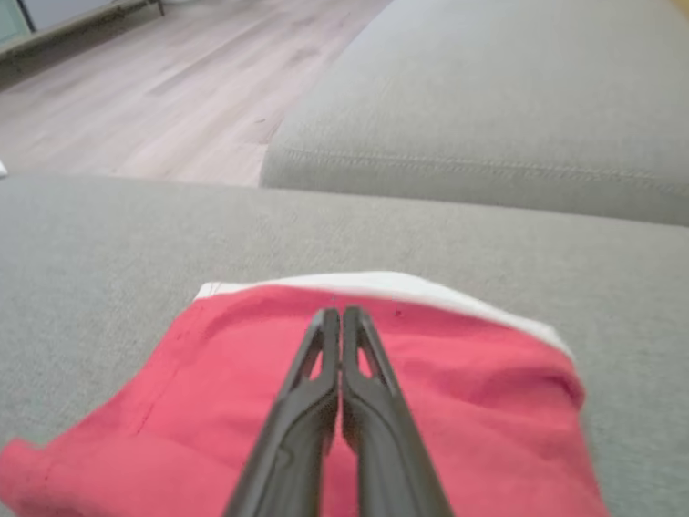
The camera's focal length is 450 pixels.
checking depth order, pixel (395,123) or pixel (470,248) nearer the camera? It looks like pixel (470,248) is nearer.
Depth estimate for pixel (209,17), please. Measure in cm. 259 centimeters, roughly.
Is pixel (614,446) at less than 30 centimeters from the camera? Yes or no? Yes.
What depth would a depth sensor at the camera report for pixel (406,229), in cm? It's 30 centimeters away.
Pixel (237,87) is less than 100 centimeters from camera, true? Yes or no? No.
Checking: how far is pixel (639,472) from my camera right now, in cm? Estimated at 16 centimeters.
